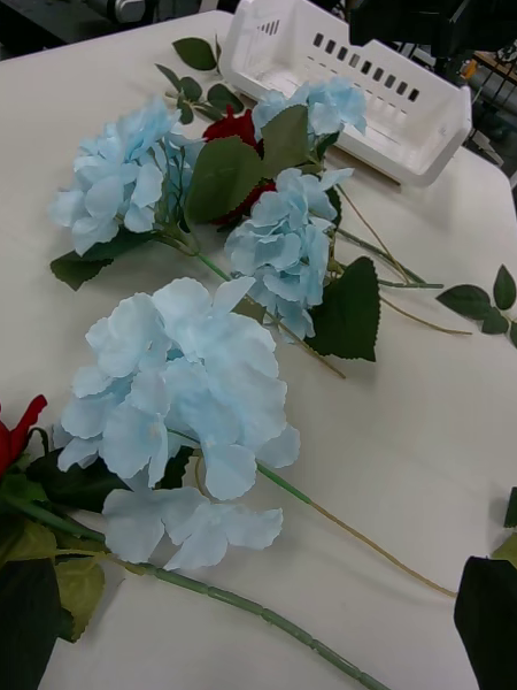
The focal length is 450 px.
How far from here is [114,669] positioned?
21.1 cm

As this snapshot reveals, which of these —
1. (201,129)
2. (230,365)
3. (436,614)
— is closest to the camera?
(230,365)

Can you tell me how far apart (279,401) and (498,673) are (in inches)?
4.91

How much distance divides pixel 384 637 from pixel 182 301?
0.230 meters

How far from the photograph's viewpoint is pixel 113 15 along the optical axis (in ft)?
6.691

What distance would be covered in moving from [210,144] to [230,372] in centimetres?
24.4

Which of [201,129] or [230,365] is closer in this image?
[230,365]

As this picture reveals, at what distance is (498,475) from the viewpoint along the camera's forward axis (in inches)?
15.10

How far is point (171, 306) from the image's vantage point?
234mm

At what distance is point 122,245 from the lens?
14.81 inches

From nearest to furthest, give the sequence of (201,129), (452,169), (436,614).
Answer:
(436,614)
(201,129)
(452,169)

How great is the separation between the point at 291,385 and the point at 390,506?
11.6 cm

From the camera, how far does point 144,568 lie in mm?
236

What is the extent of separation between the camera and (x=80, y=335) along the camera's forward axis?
0.322 metres

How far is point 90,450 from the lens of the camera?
228mm

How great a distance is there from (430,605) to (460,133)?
60.9 centimetres

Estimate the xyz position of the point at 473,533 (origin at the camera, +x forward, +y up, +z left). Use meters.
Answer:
(0.337, -0.143, -0.163)

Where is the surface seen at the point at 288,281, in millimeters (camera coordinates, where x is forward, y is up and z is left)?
(373, 53, -25)

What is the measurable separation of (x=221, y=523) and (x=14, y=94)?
508 millimetres

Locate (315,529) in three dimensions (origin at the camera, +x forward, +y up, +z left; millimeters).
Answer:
(293, -121, -37)

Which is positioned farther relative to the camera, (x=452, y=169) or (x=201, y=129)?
(x=452, y=169)

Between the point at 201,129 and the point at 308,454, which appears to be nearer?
the point at 308,454

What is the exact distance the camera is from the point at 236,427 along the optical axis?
19.6cm
